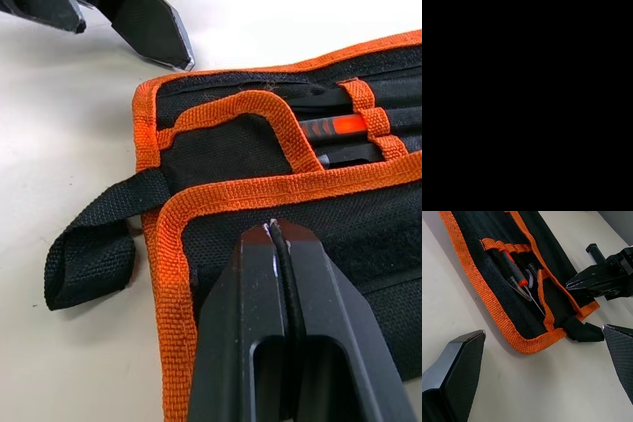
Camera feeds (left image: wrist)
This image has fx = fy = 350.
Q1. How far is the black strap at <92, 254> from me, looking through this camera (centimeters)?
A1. 11.3 cm, roughly.

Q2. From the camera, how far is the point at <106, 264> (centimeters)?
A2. Somewhere near 11.0 cm.

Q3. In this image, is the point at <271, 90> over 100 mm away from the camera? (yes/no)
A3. yes

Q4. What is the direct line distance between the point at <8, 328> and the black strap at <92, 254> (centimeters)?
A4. My estimate is 3.3 cm.

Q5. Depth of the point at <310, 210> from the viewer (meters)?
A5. About 0.115 m.

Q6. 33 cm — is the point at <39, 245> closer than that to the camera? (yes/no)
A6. yes

